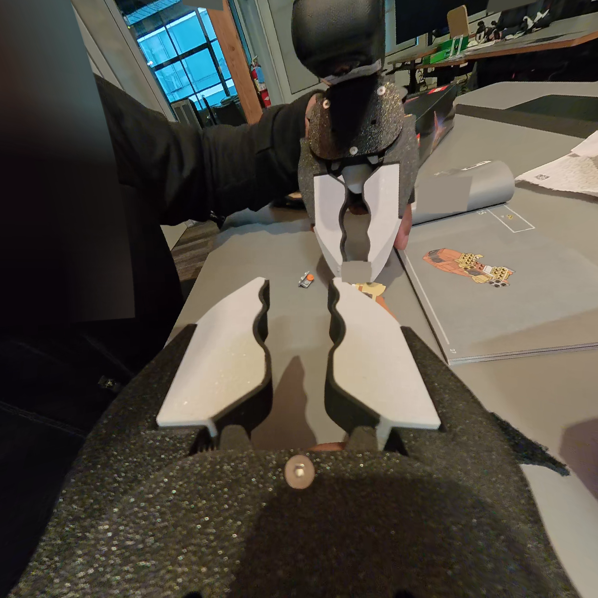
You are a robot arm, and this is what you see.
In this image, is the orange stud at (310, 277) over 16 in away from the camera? no
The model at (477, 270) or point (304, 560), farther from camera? The model at (477, 270), by depth.
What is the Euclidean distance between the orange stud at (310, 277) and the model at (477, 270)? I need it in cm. Roughly 15.7 cm in a straight line.
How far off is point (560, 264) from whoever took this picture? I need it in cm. 20.1 cm.
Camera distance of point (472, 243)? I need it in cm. It's about 25.0 cm away.
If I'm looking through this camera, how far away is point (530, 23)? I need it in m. About 2.111 m.
